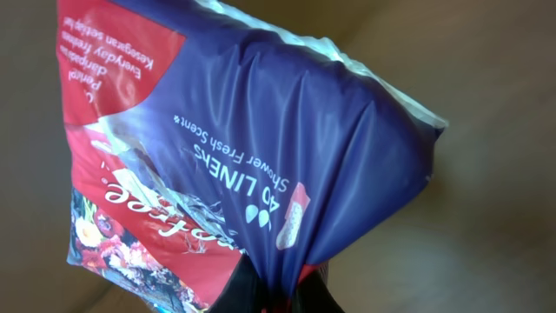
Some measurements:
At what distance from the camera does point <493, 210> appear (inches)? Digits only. 9.4
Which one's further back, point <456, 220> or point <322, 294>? point <456, 220>
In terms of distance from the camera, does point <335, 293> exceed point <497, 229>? yes
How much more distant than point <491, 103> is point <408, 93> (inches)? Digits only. 1.6
